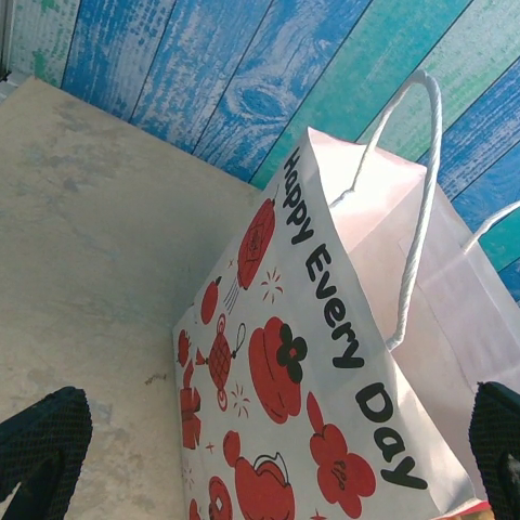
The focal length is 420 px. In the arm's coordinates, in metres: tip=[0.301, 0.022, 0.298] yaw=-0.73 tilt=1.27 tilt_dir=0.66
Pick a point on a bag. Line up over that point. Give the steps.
Bag: pixel (310, 423)
Spot straight below the gripper: below the picture
Offset right in the picture ~ 0.070 m
Offset up in the picture ~ 0.042 m
Picture right, in the arm's axes = (cos(yaw), sin(yaw)) = (cos(-0.73), sin(-0.73)) = (0.745, -0.667)
Picture up, in the arm's axes = (-sin(yaw), cos(yaw)) = (0.667, 0.745)
Move = offset right * picture right + offset up * picture up = 0.070 * (0.745, -0.667) + 0.042 * (0.667, 0.745) = (0.080, -0.015) m
Target = tip + move = (0.301, 0.022) + (0.080, -0.015) = (0.381, 0.007) m
Distance to move = sqrt(0.080**2 + (-0.015)**2) = 0.081 m
Lined up before the move (within 0.02 m)? 0.081 >= 0.02, so no
